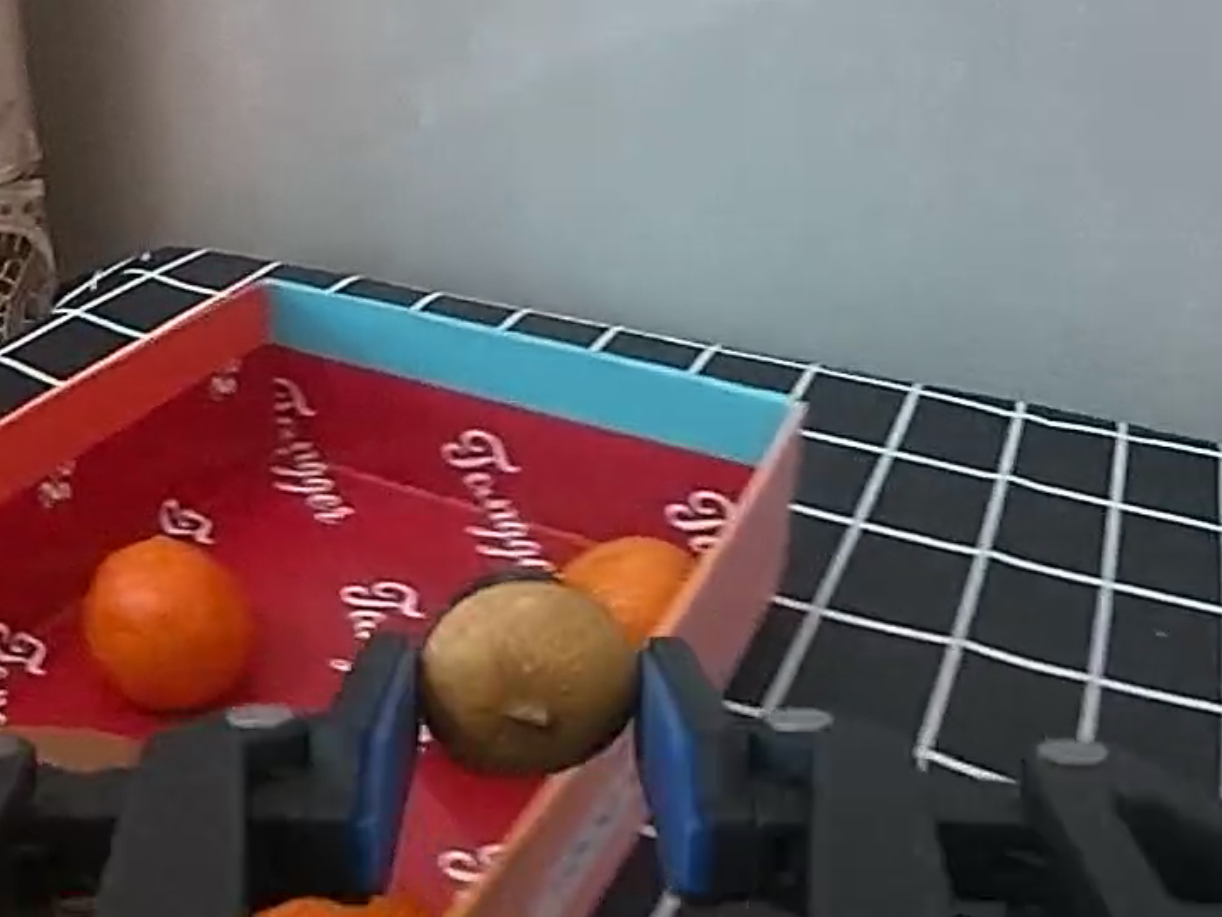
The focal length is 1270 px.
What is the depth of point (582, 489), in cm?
35.0
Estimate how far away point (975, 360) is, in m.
0.48
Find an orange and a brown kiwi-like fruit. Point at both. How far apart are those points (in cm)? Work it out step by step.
Orange: pixel (167, 624), depth ≈ 27.2 cm
Brown kiwi-like fruit: pixel (525, 678), depth ≈ 12.5 cm
Offset in the image plane ≈ 8.5 cm
Depth offset = 27.2 - 12.5 = 14.7 cm
Total distance = √(offset in the image plane² + depth offset²) = √(8.5² + 14.7²) = 17.0 cm
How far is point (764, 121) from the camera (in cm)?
48.5
